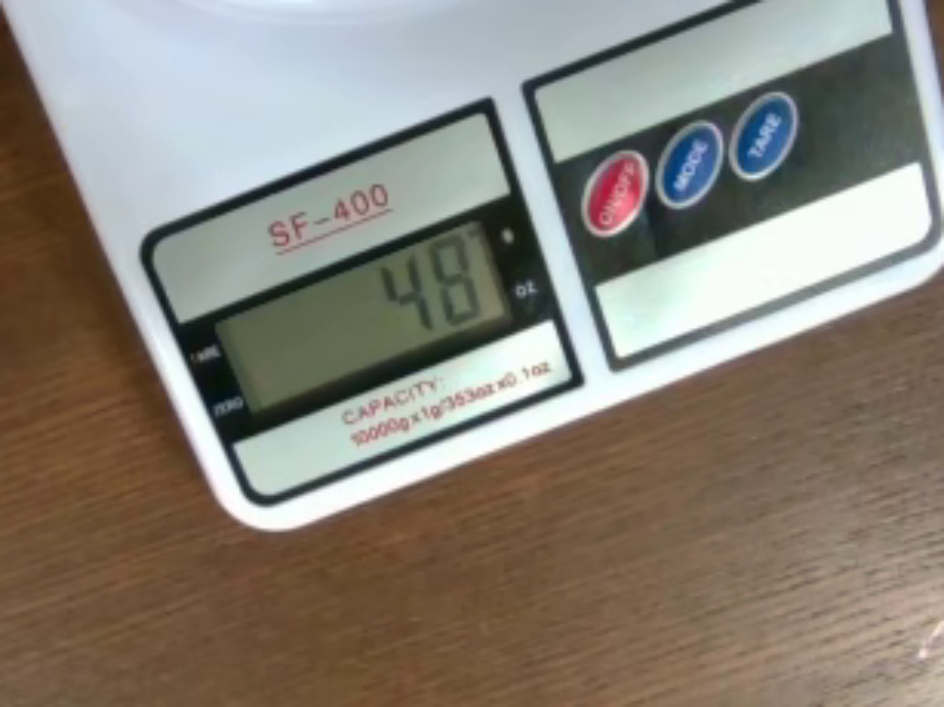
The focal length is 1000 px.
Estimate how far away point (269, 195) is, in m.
0.178
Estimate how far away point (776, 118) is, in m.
0.181
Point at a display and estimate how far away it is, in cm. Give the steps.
Position in the image: (407, 302)
Endpoints: (233, 365), (493, 269)
Apparent size = √((493 - 233)² + (365 - 269)²) = 277 px
Actual size ≈ 5.1 cm
Depth = focal length · actual size / apparent size = 1000 · 5.1 / 277 = 18.4 cm
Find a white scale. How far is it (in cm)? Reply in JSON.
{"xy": [502, 127], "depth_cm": 17.8}
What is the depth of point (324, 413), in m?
0.189
